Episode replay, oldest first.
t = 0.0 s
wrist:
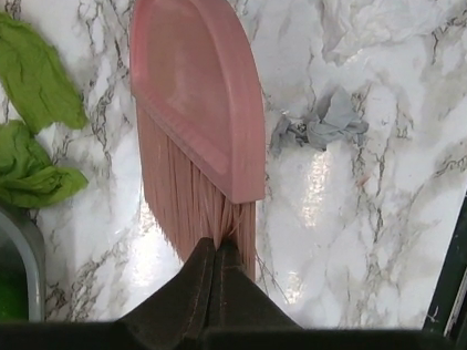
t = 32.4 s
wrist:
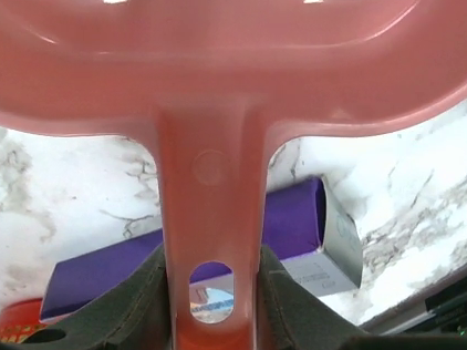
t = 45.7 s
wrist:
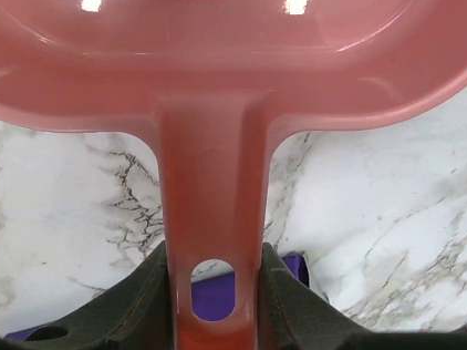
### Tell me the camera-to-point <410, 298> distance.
23.7 centimeters

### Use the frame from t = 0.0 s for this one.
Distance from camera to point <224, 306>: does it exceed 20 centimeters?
no

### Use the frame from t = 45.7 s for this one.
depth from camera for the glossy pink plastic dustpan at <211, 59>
12.0 centimeters

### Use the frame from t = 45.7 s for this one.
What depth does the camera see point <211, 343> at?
12.4 centimeters

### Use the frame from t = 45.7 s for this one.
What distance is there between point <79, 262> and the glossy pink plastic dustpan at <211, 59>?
13.5 centimeters

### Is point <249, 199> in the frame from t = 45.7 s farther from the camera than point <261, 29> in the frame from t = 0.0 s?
no

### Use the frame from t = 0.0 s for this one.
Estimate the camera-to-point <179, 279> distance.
10.5 centimeters

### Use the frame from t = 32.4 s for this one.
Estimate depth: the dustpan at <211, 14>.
12.2 centimeters

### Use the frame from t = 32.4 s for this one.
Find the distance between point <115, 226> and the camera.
24.5 centimeters

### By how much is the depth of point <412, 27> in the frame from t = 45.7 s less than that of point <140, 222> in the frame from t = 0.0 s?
23.5 centimeters

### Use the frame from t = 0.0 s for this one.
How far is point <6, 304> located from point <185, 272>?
24.7 centimeters

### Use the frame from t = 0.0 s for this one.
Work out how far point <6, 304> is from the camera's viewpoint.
29.9 centimeters

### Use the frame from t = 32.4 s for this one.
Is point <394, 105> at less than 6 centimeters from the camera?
no

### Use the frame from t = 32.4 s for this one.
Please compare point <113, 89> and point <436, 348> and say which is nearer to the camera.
point <436, 348>

